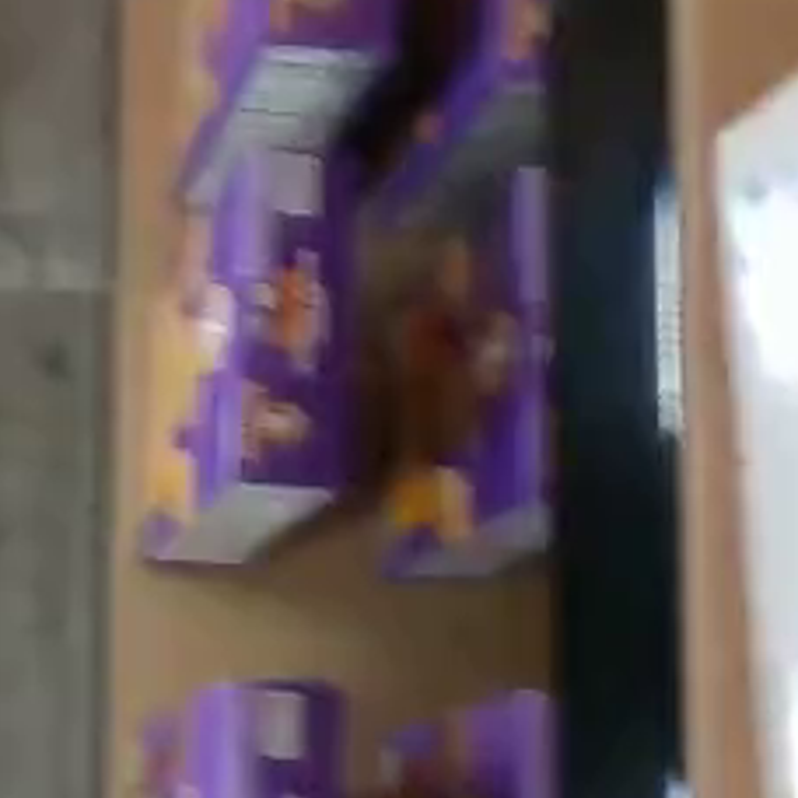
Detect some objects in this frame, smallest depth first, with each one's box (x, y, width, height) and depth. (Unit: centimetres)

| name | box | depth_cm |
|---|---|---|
| purple snack box | [140, 150, 214, 414] | 81.1 |
| purple snack box | [382, 168, 171, 410] | 89.5 |

